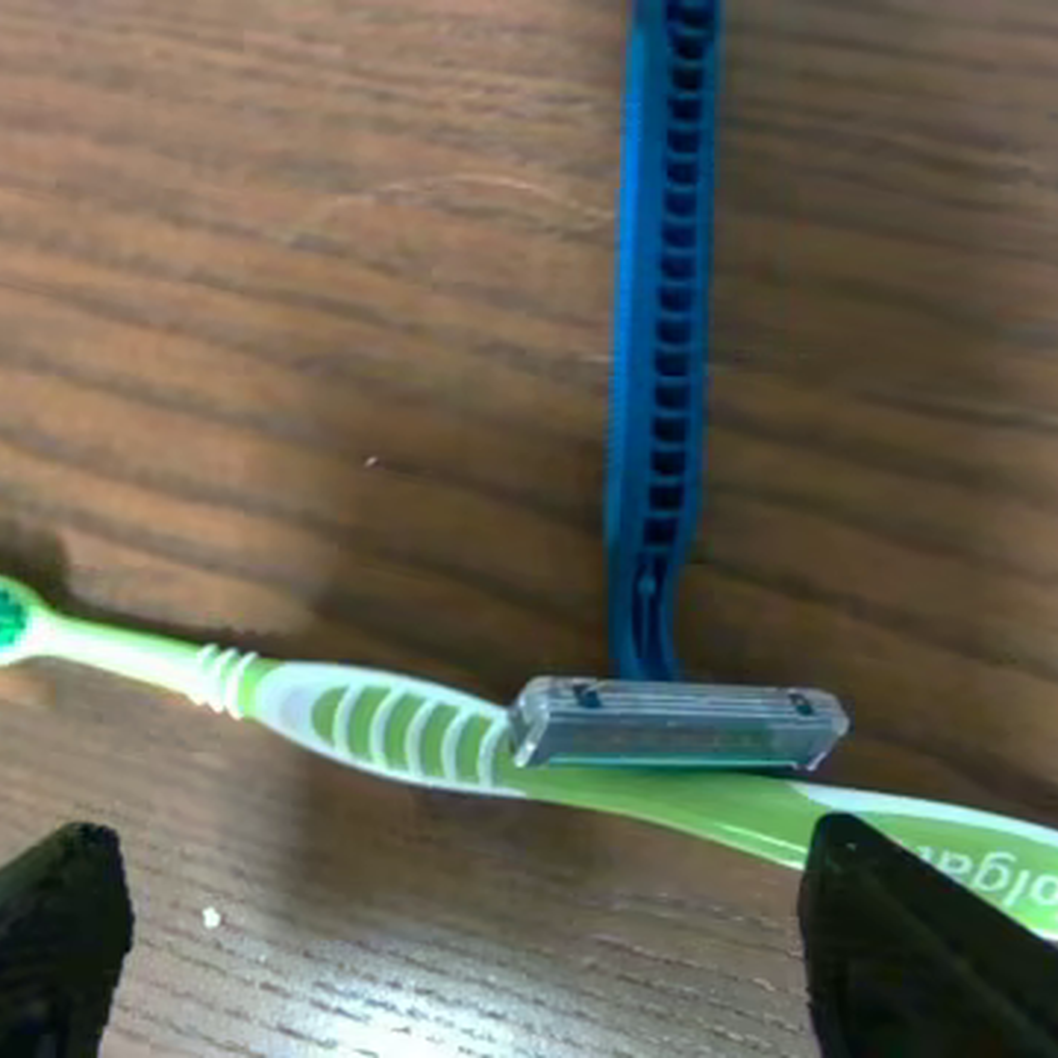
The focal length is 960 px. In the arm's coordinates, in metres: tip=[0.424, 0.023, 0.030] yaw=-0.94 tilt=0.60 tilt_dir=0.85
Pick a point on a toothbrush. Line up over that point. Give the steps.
Toothbrush: pixel (395, 724)
Where the gripper would land: (473, 808)
Error right in the image ≈ -0.009 m
Error up in the image ≈ 0.013 m
Image right, in the arm's axes = (cos(yaw), sin(yaw)) = (cos(-0.94), sin(-0.94)) = (0.590, -0.808)
Image up, in the arm's axes = (-sin(yaw), cos(yaw)) = (0.808, 0.590)
Move = error right × image right + error up × image up = -0.009 × (0.590, -0.808) + 0.013 × (0.808, 0.590) = (0.005, 0.015) m
Goal = tip + move = (0.424, 0.023) + (0.005, 0.015) = (0.429, 0.038) m
Length of the move = √(0.005² + 0.015²) = 0.016 m
Already lined up (within 0.02 m)? 0.016 < 0.02, so yes
